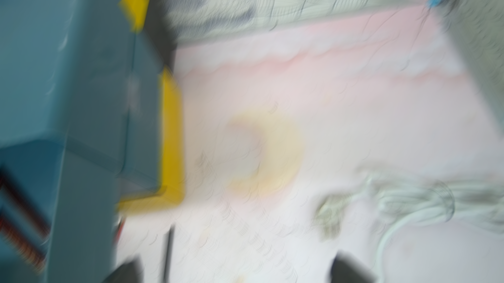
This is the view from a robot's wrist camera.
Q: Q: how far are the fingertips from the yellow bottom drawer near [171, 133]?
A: 27 centimeters.
